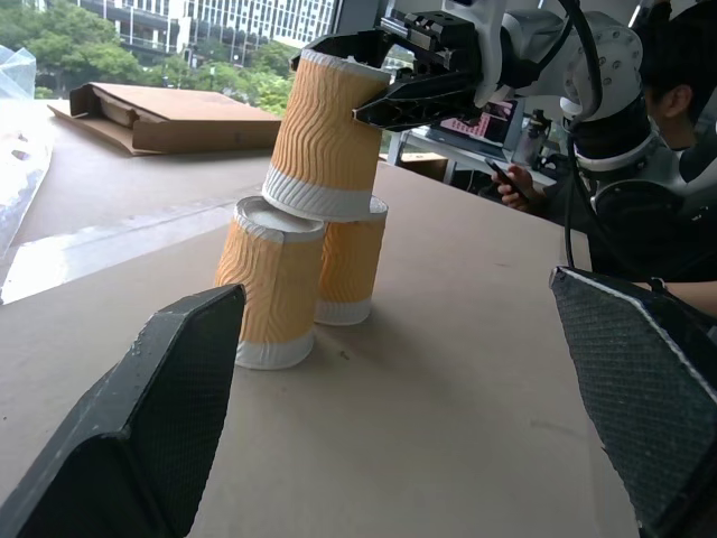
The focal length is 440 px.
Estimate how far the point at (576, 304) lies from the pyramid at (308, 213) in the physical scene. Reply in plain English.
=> About 19.5 centimetres, straight-line.
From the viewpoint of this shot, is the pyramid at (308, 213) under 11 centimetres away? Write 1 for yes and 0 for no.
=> 0
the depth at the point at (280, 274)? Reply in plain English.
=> The camera is 24.7 centimetres from the point at (280, 274).
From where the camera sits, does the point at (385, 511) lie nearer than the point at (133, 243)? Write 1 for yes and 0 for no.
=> 1
